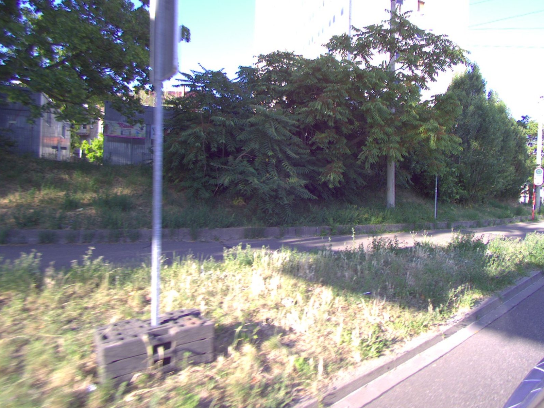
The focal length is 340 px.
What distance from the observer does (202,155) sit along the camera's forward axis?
11.7 meters

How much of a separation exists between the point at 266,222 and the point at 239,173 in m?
1.64

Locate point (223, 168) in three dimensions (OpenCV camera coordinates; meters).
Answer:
(-1.68, -1.17, 11.61)

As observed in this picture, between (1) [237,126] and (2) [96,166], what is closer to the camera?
(1) [237,126]

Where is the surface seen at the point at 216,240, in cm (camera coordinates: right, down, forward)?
(-153, 97, 924)

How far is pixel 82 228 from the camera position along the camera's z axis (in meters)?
8.19

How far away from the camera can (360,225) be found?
11946 millimetres

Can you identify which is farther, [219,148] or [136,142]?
[136,142]

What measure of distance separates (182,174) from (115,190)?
2209 mm

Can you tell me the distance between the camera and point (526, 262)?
7.07 m

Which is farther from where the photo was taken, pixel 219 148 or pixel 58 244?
pixel 219 148

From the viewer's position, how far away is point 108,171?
37.5 feet

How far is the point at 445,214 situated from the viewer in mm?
15425

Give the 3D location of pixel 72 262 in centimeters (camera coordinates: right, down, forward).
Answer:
(-349, 98, 594)

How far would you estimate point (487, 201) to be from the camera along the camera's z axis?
887 inches

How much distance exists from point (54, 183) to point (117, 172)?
2.00 meters

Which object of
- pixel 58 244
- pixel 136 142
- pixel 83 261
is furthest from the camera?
pixel 136 142

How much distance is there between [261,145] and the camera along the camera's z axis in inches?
397

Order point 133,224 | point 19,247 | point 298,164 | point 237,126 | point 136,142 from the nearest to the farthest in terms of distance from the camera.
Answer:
point 19,247, point 133,224, point 237,126, point 298,164, point 136,142

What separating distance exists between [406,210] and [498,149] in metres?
9.78

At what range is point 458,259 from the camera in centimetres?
694

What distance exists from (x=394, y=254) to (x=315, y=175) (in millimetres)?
5404

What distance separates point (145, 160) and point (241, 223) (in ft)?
22.8
